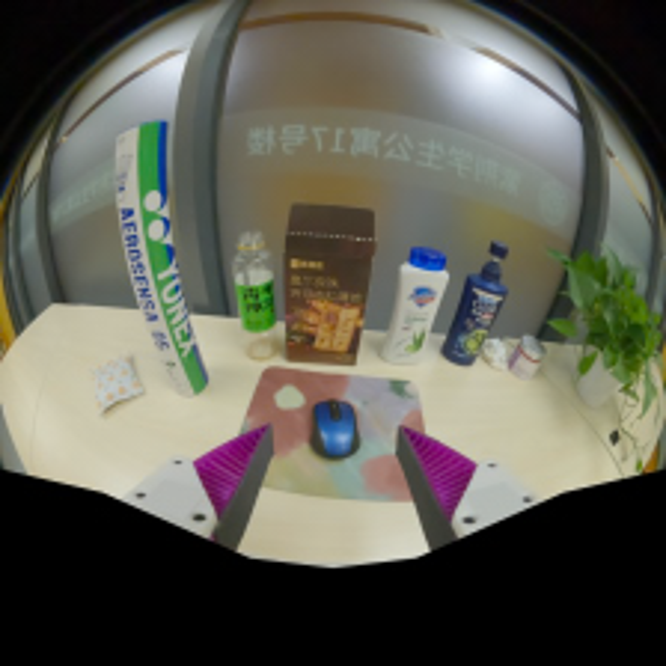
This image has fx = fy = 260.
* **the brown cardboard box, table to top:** 25.3 cm
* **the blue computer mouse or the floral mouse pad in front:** the blue computer mouse
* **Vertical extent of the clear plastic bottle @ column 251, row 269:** 20.8 cm
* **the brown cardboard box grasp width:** 11.1 cm
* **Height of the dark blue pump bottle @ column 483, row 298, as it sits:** 20.1 cm
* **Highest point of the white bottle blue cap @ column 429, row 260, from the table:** 21.1 cm
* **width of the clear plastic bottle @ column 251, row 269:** 5.5 cm
